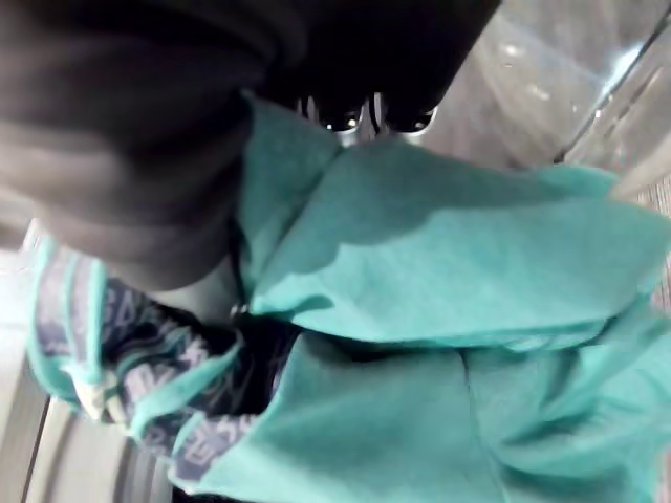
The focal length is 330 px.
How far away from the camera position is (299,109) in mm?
101

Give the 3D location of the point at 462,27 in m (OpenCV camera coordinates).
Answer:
(0.030, -0.055, 0.074)

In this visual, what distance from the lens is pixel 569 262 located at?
8.0cm

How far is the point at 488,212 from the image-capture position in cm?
8.2

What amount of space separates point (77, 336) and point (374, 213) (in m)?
0.079

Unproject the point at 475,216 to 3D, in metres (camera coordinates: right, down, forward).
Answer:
(0.037, -0.013, 0.082)

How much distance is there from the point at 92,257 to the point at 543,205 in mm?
105

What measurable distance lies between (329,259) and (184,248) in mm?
32

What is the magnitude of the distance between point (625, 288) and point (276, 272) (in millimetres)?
85

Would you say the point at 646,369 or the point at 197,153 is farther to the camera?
the point at 646,369

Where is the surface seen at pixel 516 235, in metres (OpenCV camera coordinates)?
(0.046, -0.009, 0.081)

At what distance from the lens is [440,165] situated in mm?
86

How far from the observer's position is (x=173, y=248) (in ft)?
0.221

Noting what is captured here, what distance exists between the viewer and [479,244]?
3.15 inches

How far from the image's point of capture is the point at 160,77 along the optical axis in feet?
0.155

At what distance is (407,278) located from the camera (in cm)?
8.0

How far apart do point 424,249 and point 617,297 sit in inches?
1.87

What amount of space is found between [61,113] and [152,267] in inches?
1.28

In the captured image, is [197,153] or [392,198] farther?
[392,198]

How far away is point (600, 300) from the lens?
3.08 inches
